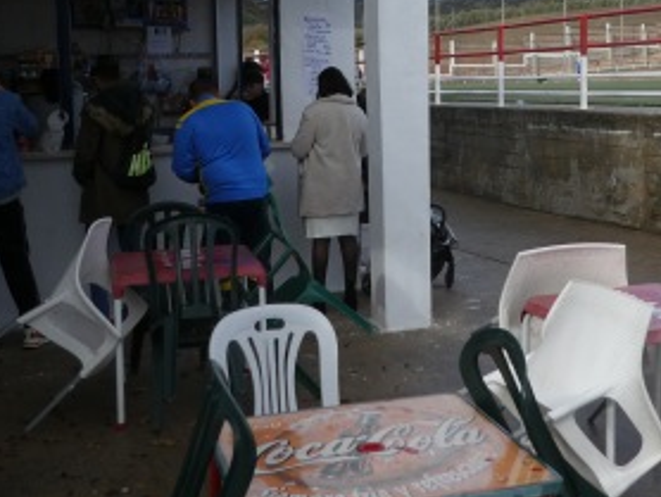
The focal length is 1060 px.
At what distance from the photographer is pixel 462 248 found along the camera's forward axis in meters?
9.53

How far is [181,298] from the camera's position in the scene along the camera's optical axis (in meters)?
4.92

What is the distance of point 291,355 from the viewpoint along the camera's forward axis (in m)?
3.68

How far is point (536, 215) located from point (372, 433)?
8.88 metres

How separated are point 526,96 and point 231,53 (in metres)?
6.88

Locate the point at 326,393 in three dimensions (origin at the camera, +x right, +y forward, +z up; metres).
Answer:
(-0.01, 3.50, -0.46)

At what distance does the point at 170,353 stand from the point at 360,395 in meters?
1.07

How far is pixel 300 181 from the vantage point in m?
6.83

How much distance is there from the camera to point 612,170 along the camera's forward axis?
10226 mm

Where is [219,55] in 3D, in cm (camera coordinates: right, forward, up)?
(-98, 957, 172)

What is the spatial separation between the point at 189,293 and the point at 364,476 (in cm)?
262

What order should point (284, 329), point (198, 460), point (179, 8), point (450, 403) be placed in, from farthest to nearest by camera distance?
point (179, 8) > point (284, 329) > point (450, 403) > point (198, 460)

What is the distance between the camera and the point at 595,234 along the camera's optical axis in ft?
32.3

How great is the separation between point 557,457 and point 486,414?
341mm

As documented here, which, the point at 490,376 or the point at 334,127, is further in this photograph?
the point at 334,127

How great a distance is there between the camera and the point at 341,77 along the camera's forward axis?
6.68m

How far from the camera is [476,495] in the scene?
234 centimetres

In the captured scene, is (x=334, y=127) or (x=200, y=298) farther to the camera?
(x=334, y=127)

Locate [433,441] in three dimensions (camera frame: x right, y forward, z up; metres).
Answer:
(0.26, 2.73, -0.48)

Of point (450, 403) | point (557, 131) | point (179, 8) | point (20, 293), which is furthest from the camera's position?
point (557, 131)

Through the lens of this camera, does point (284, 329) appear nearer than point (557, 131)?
Yes

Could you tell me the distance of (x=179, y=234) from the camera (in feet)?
16.6

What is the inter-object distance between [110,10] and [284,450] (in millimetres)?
7273
